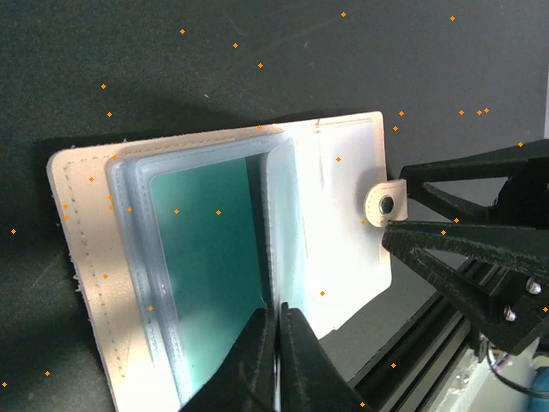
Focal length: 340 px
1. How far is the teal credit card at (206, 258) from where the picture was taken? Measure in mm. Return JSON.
{"answer_mm": 109}
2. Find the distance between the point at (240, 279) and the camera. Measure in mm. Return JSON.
{"answer_mm": 120}
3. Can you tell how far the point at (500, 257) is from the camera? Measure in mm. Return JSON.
{"answer_mm": 136}
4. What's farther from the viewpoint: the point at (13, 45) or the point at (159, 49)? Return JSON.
{"answer": "point at (159, 49)"}
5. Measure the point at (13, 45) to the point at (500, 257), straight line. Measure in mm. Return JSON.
{"answer_mm": 174}
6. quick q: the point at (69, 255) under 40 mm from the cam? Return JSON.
{"answer": false}
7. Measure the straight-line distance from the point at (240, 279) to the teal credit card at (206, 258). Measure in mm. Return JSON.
{"answer_mm": 17}
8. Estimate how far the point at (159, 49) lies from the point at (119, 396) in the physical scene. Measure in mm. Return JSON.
{"answer_mm": 103}
